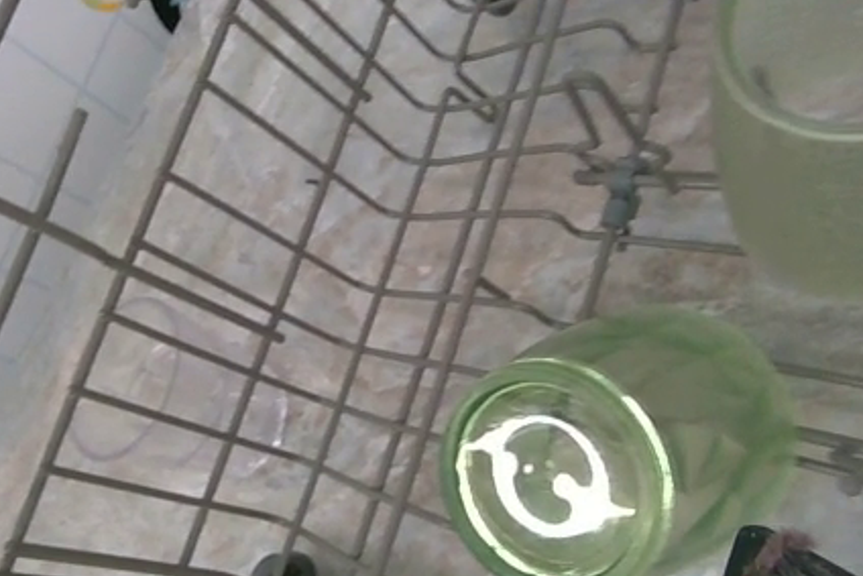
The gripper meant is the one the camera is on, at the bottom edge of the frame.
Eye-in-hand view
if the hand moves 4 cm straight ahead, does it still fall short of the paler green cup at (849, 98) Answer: yes
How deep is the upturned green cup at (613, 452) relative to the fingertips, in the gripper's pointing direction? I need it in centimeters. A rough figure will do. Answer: 9 cm
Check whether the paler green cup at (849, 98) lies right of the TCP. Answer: yes
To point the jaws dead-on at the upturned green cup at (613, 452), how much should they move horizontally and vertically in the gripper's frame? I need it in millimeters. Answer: right 71 mm / down 53 mm
